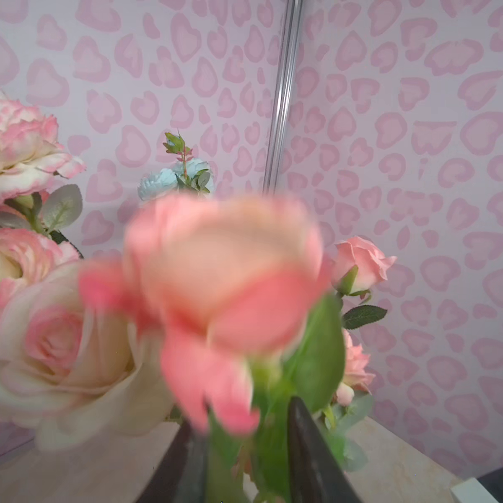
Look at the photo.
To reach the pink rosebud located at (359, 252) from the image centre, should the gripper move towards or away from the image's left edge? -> away from
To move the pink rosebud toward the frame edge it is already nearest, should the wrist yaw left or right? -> left
